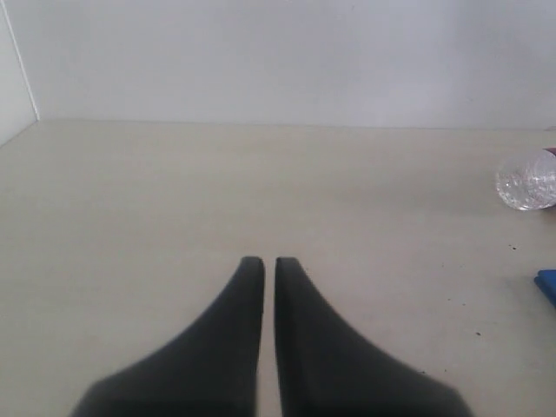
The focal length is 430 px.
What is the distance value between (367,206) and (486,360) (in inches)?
8.12

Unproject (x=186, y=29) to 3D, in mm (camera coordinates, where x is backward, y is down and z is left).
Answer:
(-597, -221, 125)

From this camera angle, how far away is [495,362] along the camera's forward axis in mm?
310

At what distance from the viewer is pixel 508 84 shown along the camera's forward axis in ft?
2.019

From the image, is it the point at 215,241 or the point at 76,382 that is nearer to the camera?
the point at 76,382

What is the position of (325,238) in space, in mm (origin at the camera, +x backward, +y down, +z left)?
(-435, 50, -50)

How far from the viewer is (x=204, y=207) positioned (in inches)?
18.98

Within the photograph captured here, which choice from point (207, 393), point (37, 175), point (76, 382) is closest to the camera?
point (207, 393)

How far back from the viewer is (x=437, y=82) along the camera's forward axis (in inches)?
24.40

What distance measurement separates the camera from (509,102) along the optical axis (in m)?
0.631

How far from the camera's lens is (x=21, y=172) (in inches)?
21.83

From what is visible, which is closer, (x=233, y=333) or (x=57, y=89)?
(x=233, y=333)

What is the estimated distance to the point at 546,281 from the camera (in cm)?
36.6

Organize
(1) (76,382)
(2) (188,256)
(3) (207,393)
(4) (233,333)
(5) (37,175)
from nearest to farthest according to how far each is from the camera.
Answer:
(3) (207,393), (4) (233,333), (1) (76,382), (2) (188,256), (5) (37,175)

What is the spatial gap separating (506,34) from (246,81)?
36.0 cm

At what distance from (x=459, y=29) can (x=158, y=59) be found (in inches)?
16.48

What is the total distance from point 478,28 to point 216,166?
1.290 feet

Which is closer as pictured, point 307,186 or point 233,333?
point 233,333

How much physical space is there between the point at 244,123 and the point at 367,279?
1.212 ft

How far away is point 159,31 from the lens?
60.1 centimetres

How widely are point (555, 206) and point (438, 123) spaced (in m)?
0.223

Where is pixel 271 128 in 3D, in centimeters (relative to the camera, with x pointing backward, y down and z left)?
(-67.2, -9.6, 0.8)

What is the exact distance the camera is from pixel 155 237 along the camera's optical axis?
43.6 cm
